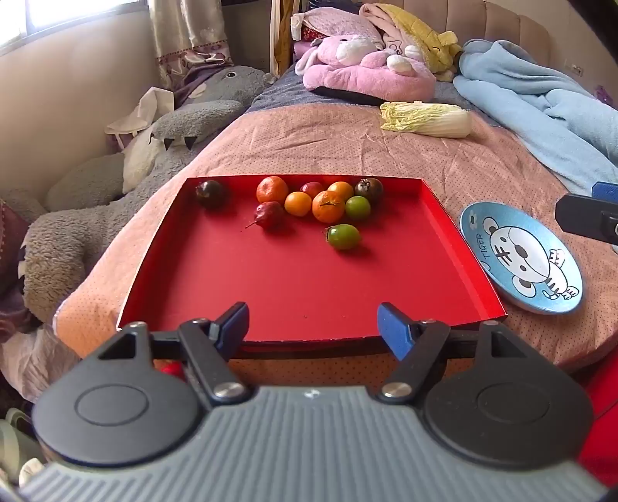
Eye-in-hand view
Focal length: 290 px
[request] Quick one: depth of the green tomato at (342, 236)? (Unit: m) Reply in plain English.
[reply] Along the camera's viewing axis, the green tomato at (342, 236) is 0.305 metres out.
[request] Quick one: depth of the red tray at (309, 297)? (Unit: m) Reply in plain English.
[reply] Along the camera's viewing axis, the red tray at (309, 297) is 0.267 metres out.
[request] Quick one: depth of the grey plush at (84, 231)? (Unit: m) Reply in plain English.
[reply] Along the camera's viewing axis, the grey plush at (84, 231) is 0.579 metres out.
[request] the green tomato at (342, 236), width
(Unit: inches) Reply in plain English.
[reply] The width across the green tomato at (342, 236) works out to 1.5 inches.
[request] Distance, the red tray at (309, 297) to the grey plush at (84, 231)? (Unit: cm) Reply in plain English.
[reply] The actual distance between the red tray at (309, 297) and the grey plush at (84, 231) is close to 67.8 centimetres.
